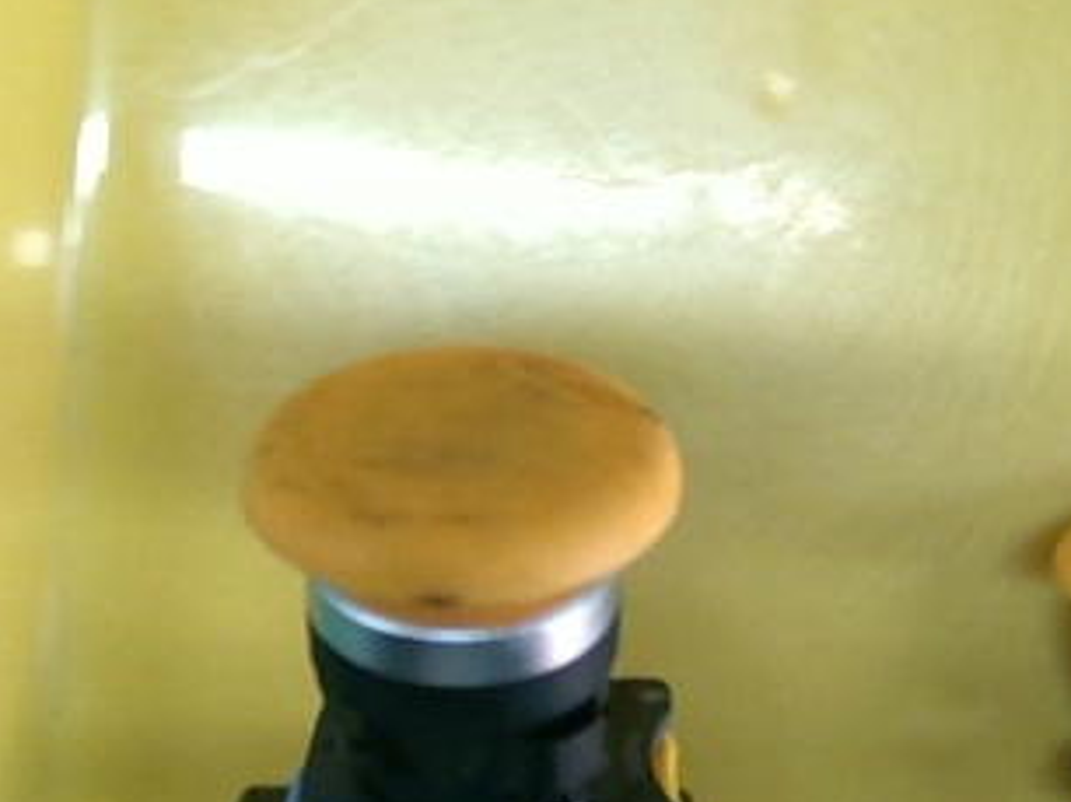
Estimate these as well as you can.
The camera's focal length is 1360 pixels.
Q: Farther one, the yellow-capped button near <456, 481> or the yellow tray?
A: Of the yellow-capped button near <456, 481> and the yellow tray, the camera is farther from the yellow tray.
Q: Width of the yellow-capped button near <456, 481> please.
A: Measured across, the yellow-capped button near <456, 481> comes to 4.0 cm.
